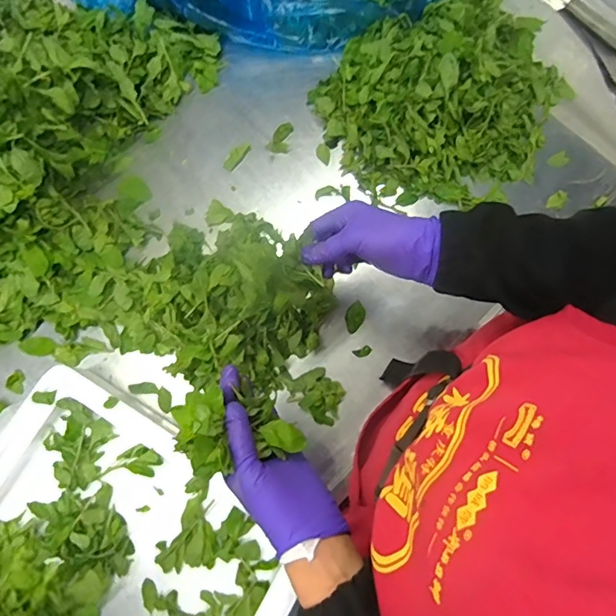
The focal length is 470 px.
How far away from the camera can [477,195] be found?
0.615 m

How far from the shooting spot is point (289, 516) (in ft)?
1.275

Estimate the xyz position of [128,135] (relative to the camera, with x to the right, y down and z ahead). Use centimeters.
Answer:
(-24.0, -23.3, 63.8)

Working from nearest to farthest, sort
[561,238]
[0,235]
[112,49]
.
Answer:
[561,238] < [0,235] < [112,49]

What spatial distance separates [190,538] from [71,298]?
1.034 ft

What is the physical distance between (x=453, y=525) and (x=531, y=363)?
0.114 m

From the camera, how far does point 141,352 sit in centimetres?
60.8

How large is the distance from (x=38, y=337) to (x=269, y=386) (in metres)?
0.305

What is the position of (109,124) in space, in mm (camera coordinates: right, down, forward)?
(-260, -242, 624)

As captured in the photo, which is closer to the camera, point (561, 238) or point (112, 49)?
point (561, 238)

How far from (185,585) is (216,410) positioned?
232 millimetres

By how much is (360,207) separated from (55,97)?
0.381m

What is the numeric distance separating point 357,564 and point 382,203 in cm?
42.1

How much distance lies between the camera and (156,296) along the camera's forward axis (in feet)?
1.877

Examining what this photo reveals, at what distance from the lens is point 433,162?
605 millimetres

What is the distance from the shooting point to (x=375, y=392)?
0.583 m

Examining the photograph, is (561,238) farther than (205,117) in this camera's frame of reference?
No

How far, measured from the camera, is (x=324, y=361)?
0.593m

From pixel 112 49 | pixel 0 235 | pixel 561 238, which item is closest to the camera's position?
pixel 561 238

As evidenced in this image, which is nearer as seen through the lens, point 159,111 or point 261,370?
point 261,370

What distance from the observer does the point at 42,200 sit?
571 millimetres

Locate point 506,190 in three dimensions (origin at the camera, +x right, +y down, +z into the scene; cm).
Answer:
(26.0, -15.5, 60.8)

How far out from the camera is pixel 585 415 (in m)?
0.229
